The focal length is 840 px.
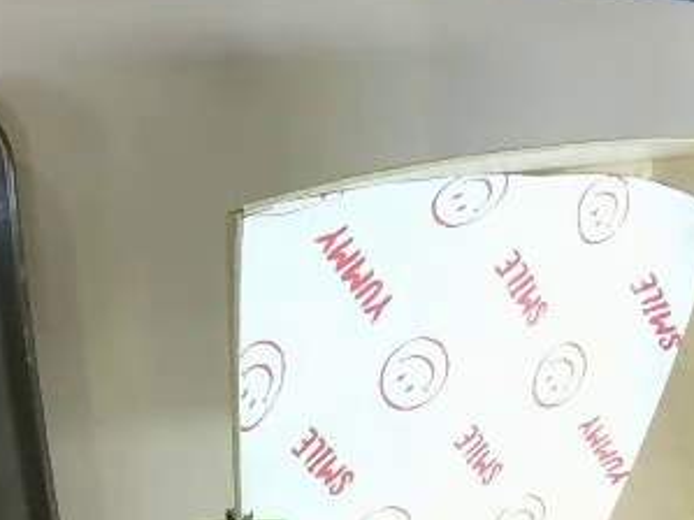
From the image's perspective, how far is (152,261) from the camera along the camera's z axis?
1.146ft

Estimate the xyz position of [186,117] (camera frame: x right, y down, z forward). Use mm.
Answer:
(-66, -60, 342)

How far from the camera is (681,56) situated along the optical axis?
0.387 meters

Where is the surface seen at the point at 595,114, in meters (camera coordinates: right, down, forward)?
(0.118, -0.069, 0.382)

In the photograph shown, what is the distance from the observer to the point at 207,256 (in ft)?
1.163

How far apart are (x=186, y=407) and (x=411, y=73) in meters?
0.178

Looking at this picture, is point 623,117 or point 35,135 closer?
point 35,135

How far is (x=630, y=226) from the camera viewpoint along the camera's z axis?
0.186 m

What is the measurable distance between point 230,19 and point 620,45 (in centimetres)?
18.3

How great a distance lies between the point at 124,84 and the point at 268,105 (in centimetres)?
6.1

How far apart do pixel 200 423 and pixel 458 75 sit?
193 millimetres

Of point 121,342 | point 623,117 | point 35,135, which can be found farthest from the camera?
point 623,117

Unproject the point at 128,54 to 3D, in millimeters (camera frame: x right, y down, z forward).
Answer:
(-88, -86, 331)

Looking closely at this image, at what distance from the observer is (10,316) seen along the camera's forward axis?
13.21 inches

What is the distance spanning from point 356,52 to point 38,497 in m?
0.243

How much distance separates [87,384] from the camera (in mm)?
353

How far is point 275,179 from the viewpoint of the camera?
35.5cm

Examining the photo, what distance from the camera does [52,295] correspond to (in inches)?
13.49

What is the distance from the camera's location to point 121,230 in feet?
1.129

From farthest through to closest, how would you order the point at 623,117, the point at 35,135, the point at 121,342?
1. the point at 623,117
2. the point at 121,342
3. the point at 35,135

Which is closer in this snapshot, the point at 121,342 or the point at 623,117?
the point at 121,342
